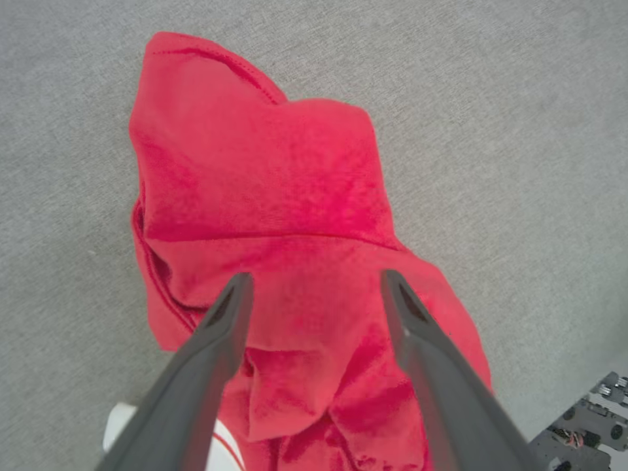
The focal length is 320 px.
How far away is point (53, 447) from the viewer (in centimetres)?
18.1

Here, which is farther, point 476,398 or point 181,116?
point 181,116

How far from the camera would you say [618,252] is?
0.761ft

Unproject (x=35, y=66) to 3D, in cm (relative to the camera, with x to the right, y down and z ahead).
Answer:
(-17.0, -10.3, 18.8)

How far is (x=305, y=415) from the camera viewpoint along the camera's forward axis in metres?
0.149

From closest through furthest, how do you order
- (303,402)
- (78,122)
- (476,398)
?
(476,398), (303,402), (78,122)

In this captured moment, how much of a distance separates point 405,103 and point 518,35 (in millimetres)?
104

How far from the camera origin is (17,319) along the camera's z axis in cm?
17.9

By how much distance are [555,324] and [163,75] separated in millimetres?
294

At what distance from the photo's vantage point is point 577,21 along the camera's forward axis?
223mm

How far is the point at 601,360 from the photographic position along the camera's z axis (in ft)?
0.785

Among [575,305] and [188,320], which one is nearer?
[188,320]

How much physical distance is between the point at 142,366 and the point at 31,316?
6.8cm

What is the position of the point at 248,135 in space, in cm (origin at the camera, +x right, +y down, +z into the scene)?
(-3.2, -4.9, 15.6)

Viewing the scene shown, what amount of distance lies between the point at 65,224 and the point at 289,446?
17.4cm

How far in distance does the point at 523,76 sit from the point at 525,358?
199 mm

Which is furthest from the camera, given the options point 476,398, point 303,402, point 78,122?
point 78,122

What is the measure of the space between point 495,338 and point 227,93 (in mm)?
225

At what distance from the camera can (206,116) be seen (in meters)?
0.155

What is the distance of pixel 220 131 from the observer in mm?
155

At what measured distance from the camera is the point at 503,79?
8.34 inches

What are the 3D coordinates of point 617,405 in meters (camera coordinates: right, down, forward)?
(0.447, 0.252, 0.446)

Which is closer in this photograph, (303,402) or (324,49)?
(303,402)
